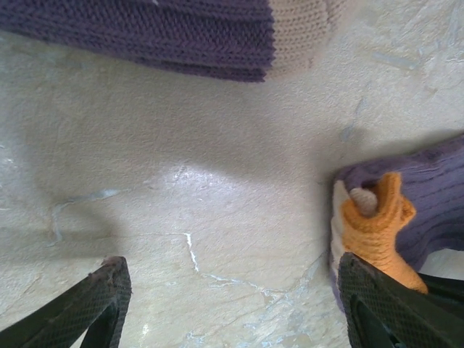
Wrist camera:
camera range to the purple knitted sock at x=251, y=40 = 65 mm
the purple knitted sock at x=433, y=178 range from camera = 142 mm
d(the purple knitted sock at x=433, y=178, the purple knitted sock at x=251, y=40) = 129 mm
